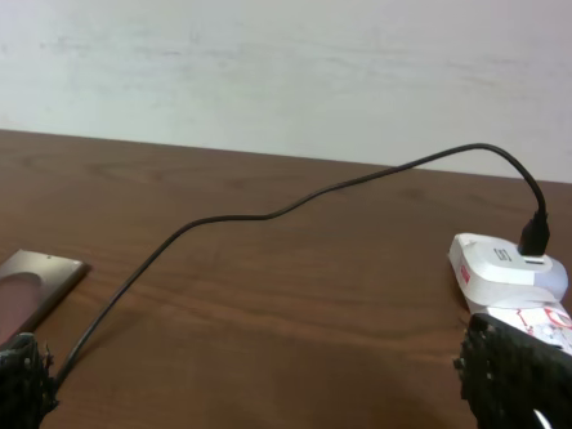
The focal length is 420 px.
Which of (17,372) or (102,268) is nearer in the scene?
(17,372)

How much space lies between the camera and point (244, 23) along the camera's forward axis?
1.712ft

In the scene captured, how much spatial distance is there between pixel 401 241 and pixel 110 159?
15.92 inches

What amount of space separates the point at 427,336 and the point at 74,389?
25.9 centimetres

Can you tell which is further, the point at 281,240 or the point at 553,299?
the point at 281,240

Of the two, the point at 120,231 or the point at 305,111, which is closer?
the point at 120,231

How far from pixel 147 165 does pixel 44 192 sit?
0.137 metres

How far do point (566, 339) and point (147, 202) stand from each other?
40.3 centimetres

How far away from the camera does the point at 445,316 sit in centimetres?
35.8

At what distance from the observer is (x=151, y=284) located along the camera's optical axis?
1.179ft

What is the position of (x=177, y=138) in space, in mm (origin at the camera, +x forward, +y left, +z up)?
(613, 165, 114)

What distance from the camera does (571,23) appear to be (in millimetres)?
487

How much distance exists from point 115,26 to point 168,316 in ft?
1.386

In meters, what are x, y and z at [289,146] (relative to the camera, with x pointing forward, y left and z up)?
(0.597, -0.003, 0.097)

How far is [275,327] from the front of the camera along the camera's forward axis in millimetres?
330

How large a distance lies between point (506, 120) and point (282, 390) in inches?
17.53

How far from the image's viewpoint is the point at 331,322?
0.340 metres

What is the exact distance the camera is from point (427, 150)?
57.5 cm

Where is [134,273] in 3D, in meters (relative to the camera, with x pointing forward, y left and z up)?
(0.365, 0.137, -0.053)

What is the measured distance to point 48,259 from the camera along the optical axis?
1.191ft

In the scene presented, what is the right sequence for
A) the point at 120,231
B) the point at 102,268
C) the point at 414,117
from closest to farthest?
the point at 102,268
the point at 120,231
the point at 414,117

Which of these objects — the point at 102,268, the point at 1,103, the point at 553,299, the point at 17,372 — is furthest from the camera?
the point at 1,103

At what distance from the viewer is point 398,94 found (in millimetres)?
543
